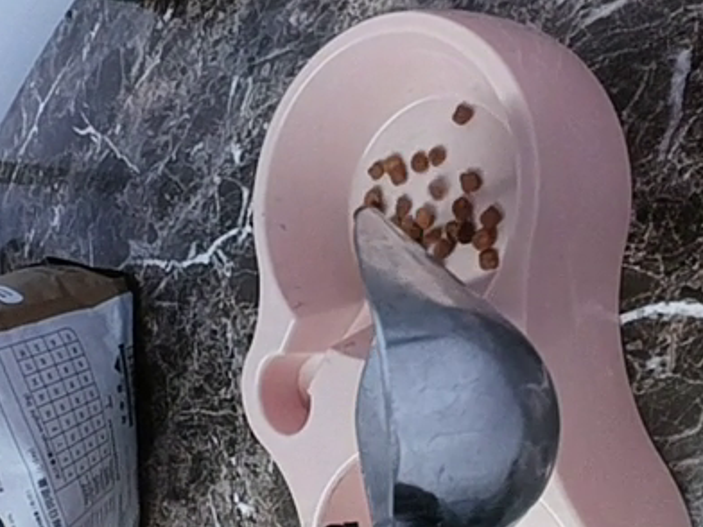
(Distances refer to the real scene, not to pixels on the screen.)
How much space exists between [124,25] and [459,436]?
1.695ft

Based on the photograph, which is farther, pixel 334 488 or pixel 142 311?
pixel 142 311

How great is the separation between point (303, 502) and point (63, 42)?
1.950 feet

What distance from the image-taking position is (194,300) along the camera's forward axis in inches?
15.49

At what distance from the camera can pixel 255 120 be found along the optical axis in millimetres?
354

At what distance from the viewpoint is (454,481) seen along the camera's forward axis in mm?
94

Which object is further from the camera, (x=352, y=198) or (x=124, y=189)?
(x=124, y=189)

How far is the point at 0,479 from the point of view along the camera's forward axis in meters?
0.301

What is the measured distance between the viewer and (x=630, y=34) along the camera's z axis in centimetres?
20.2

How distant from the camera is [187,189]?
40.3 centimetres

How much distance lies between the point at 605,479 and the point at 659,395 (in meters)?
0.040

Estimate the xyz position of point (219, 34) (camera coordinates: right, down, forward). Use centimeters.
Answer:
(-9.0, -15.2, 38.6)

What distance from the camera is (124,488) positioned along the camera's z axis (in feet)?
1.333

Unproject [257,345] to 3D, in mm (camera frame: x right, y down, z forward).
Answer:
(-41, 36, 265)

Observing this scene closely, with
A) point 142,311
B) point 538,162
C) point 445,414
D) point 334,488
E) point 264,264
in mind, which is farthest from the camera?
point 142,311

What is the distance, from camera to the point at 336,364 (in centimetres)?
23.1

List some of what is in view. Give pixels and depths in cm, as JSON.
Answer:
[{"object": "scoop", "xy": [451, 398], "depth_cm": 9.8}, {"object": "pet food", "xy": [425, 215], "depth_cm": 25.3}]

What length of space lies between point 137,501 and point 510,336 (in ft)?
1.392
